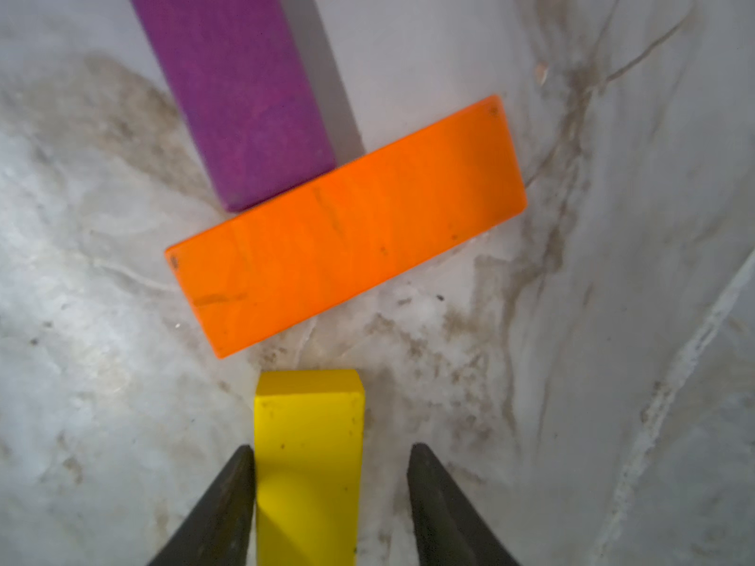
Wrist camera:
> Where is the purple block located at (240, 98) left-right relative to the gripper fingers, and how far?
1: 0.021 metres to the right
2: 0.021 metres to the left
2
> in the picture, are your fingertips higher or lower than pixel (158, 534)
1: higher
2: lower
1
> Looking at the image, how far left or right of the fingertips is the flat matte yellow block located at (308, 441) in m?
0.007 metres to the left
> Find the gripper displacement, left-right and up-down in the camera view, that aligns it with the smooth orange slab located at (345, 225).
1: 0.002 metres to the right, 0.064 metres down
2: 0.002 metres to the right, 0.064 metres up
2
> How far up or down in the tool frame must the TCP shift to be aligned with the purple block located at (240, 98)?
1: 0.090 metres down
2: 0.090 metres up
2
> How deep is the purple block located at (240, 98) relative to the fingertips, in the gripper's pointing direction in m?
0.016 metres
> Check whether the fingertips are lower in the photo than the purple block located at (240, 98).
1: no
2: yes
2
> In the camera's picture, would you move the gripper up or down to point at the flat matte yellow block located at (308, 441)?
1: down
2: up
2
